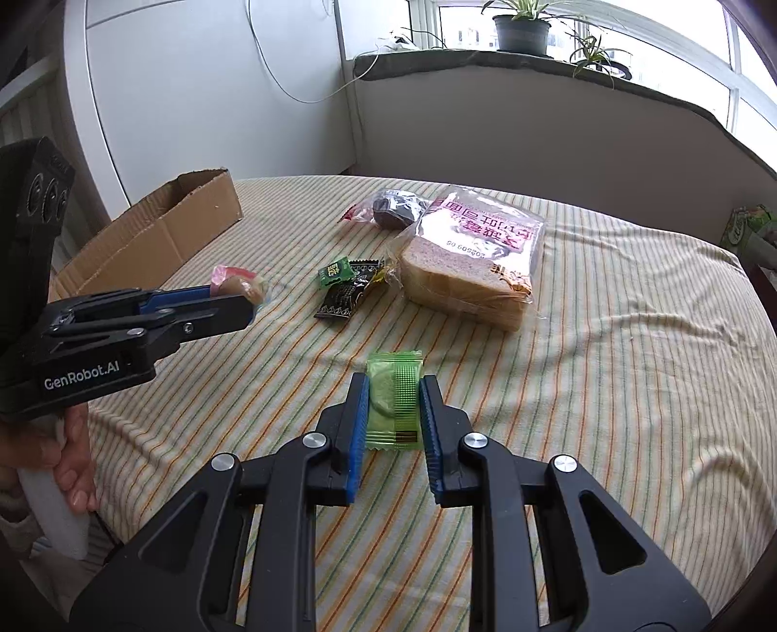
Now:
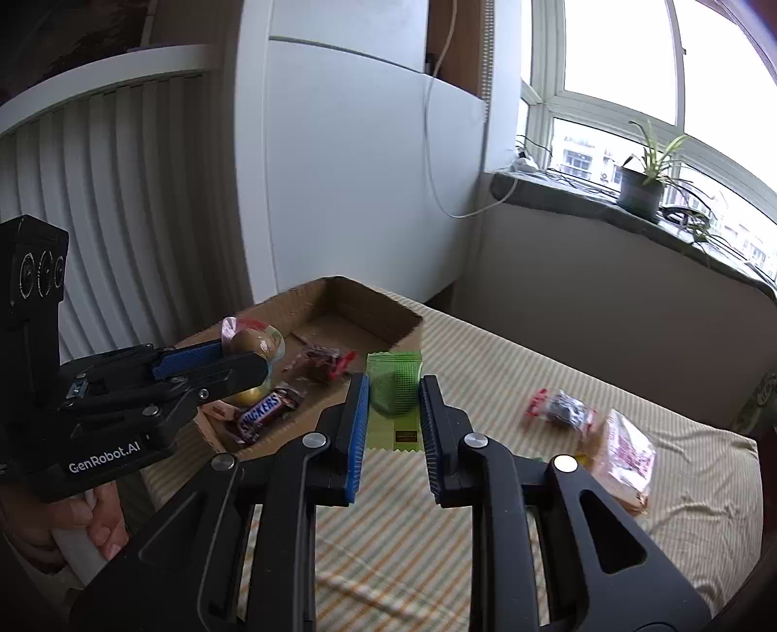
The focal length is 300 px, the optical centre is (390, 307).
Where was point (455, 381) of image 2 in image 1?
[274, 220]
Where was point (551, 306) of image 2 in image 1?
[449, 165]
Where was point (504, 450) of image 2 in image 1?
on the gripper
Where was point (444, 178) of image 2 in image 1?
[292, 71]
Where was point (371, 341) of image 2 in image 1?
hidden
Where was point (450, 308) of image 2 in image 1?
hidden
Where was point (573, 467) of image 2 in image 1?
on the gripper
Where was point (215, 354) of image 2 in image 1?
moved
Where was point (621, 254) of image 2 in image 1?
[508, 92]
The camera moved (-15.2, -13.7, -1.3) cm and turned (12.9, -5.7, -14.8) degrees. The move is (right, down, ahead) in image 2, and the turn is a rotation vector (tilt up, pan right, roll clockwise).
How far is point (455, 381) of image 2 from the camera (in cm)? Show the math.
Match in image 1: (274, 220)
Lens distortion: too large to triangulate
Estimated depth: about 33.9 cm
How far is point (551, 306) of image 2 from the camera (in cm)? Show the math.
Match in image 1: (449, 165)
Lens distortion: too large to triangulate
Estimated depth: about 72.6 cm
